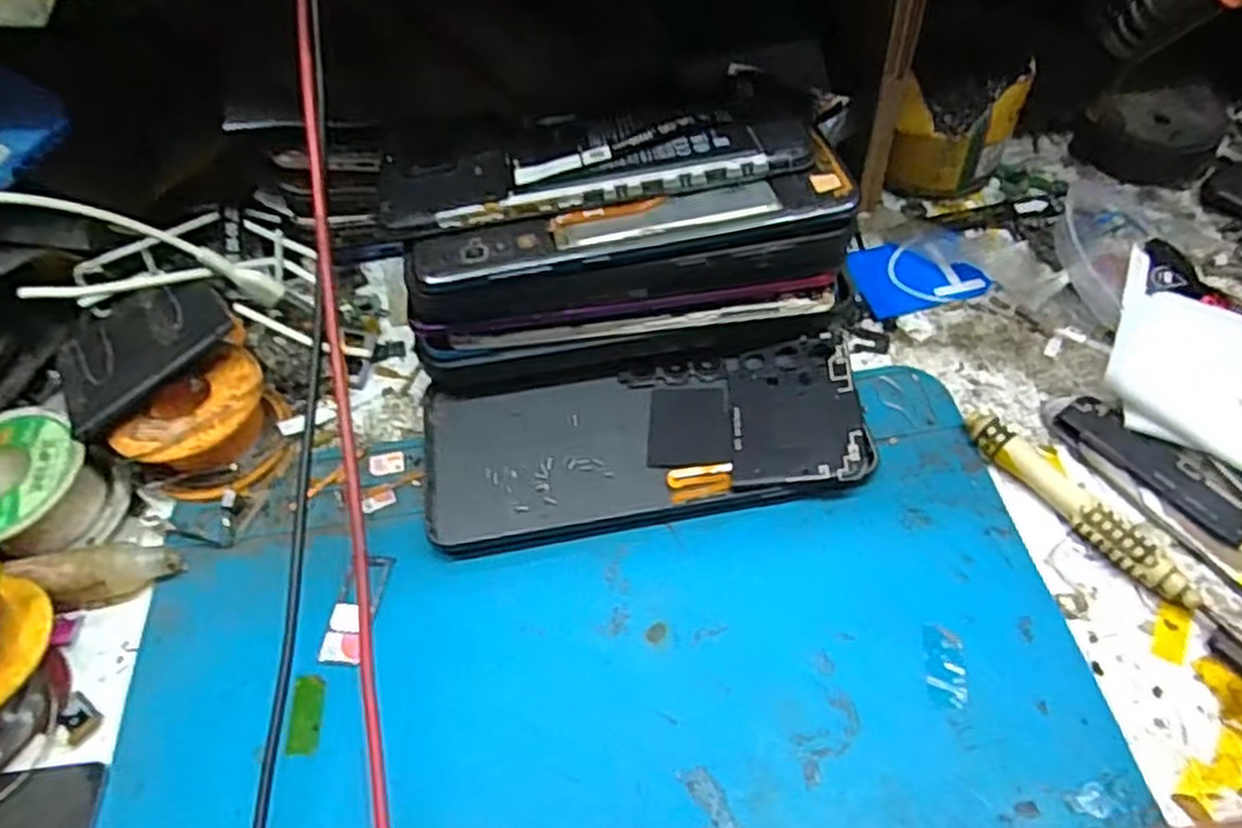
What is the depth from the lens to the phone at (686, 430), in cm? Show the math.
Opposite edges: (424, 482), (864, 410)
Actual size across the line of sight ≈ 16.7 cm
Size in pixels = √((864 − 424)² + (482 − 410)²) = 446 px
Focal length ≈ 800 px
Distance = focal length × actual size ÷ size in pixels = 800 × 16.7 ÷ 446 = 30.0 cm
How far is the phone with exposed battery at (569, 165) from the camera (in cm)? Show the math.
Opposite edges: (376, 192), (805, 121)
Actual size across the line of sight ≈ 16.1 cm
Size in pixels = √((805 − 376)² + (192 − 121)²) = 435 px
Distance = focal length × actual size ÷ size in pixels = 800 × 16.1 ÷ 435 = 29.6 cm
